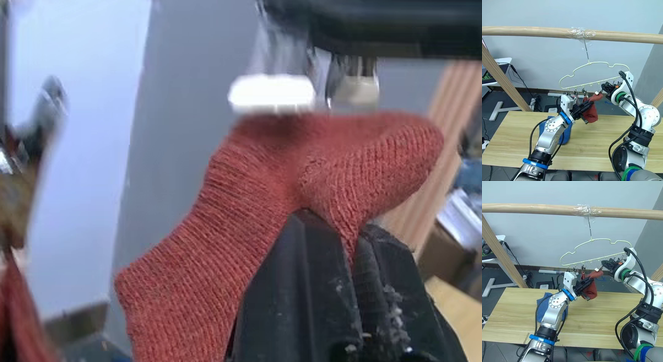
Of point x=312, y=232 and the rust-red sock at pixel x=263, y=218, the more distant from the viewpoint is the rust-red sock at pixel x=263, y=218.
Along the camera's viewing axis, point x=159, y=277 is 11 cm out.
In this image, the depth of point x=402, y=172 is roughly 10 cm.
